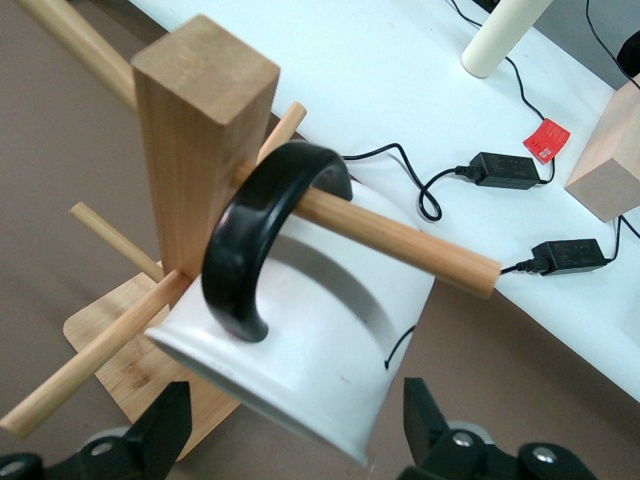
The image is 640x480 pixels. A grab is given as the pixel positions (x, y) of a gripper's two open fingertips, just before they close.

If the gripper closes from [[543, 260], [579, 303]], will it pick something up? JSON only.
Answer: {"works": false, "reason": "finger_hits_object"}

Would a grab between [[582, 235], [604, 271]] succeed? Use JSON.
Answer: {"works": false, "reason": "off_balance"}

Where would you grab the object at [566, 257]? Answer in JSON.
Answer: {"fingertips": [[549, 239], [569, 280]]}

